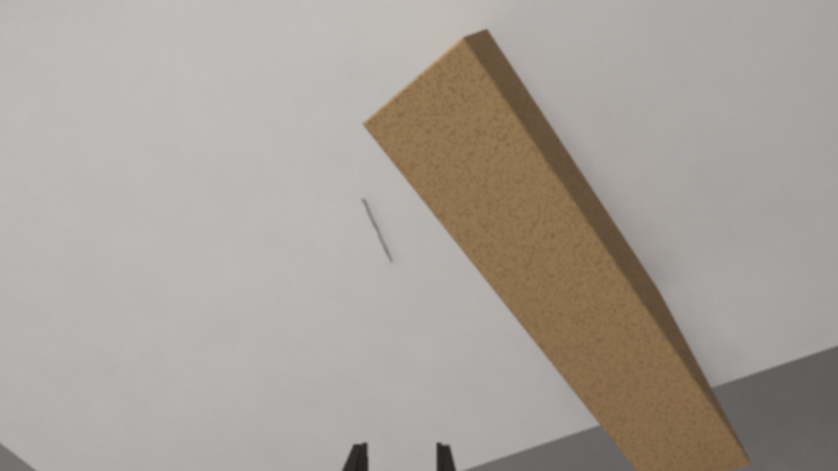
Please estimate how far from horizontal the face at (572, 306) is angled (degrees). 0°
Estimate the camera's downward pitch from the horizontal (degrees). 63°
